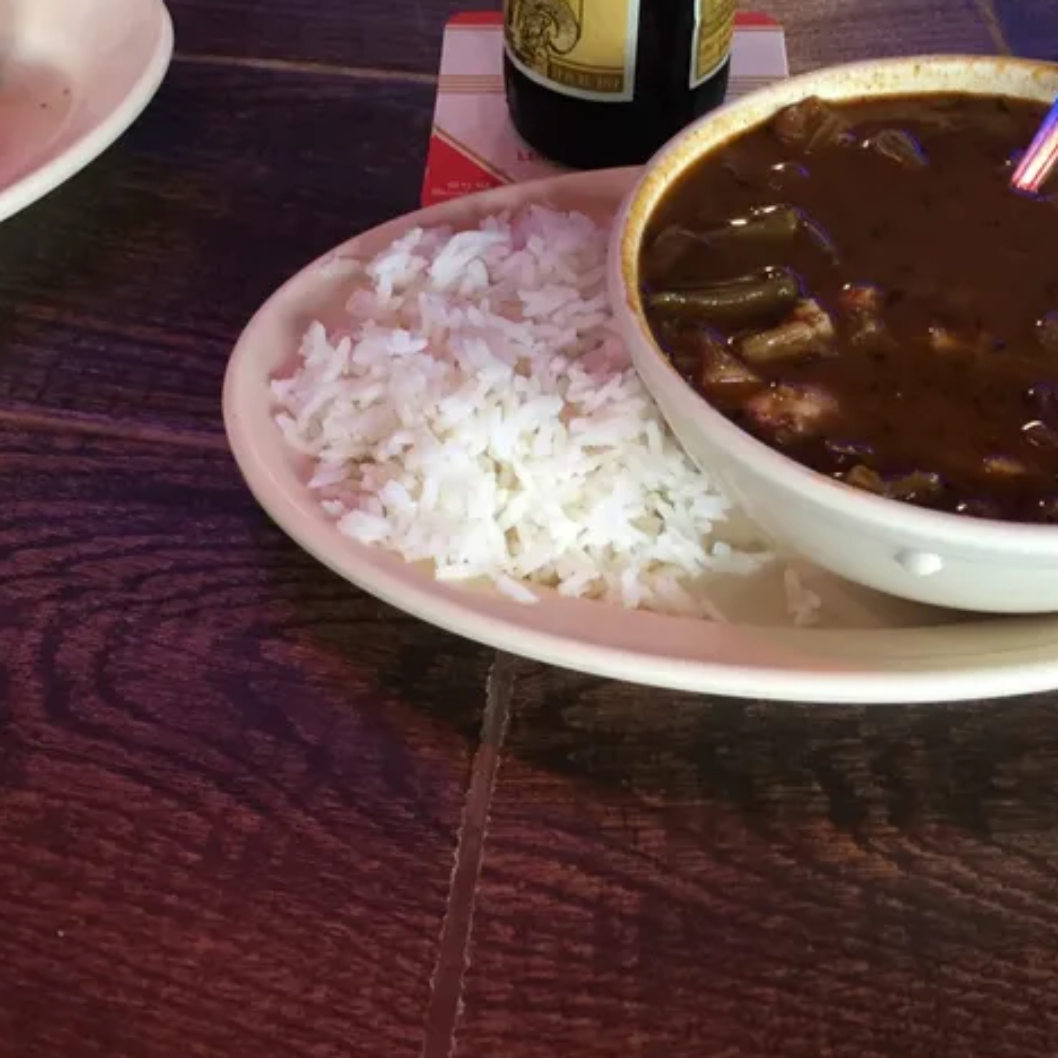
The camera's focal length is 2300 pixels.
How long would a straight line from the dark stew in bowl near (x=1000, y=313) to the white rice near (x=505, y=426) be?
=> approximately 10.4 cm
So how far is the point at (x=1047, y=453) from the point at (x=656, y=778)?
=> approximately 9.8 cm
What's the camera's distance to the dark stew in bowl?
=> approximately 46.6 cm
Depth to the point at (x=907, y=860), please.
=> approximately 43.4 cm
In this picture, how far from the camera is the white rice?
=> approximately 47.9 cm
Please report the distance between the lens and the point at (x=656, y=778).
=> approximately 44.8 cm
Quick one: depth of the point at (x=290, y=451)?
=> approximately 48.0 cm
